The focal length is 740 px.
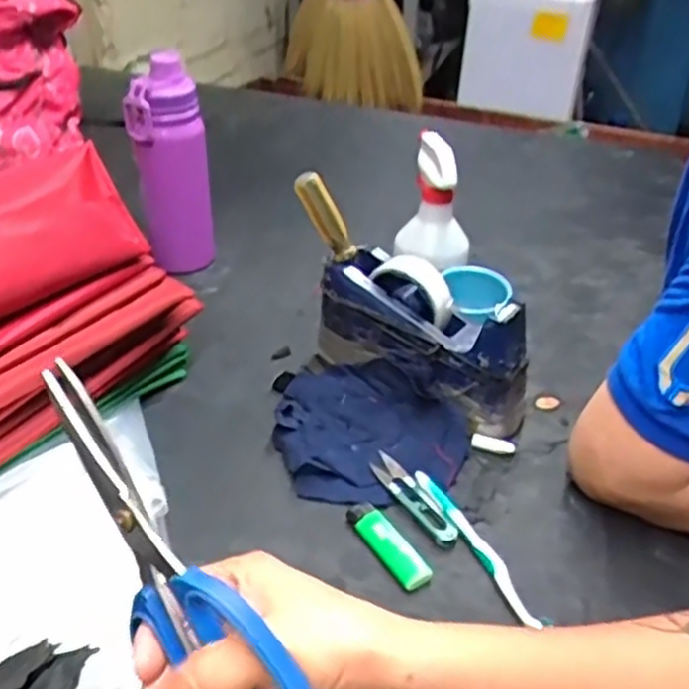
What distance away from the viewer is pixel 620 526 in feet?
1.869

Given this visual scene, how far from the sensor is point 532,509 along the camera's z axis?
1.907 feet

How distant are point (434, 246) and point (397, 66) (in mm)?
1310

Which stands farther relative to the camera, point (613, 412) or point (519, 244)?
point (519, 244)

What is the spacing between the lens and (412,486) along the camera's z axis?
0.594 meters

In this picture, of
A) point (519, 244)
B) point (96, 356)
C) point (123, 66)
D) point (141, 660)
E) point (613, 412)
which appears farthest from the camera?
point (123, 66)

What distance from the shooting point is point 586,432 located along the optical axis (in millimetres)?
565

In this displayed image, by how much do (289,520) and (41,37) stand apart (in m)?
0.809

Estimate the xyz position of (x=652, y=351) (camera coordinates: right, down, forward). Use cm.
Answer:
(21.4, 0.5, 51.1)

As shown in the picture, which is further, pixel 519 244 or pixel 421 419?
pixel 519 244

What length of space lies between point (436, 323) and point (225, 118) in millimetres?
770

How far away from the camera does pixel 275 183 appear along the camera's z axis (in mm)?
1245

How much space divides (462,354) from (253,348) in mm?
232

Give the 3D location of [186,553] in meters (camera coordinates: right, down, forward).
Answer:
(-0.117, 0.155, 0.545)

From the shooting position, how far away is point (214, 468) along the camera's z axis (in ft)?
2.030

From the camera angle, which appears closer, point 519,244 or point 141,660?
point 141,660

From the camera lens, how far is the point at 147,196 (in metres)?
0.817

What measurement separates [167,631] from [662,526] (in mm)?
401

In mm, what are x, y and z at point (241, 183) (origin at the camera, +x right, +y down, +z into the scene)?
(-176, -274, 1255)

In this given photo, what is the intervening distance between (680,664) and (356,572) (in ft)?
0.833

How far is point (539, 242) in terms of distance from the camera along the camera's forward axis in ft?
3.188

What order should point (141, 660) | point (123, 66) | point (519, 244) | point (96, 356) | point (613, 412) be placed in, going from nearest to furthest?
point (141, 660), point (613, 412), point (96, 356), point (519, 244), point (123, 66)

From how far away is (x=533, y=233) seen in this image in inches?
40.07
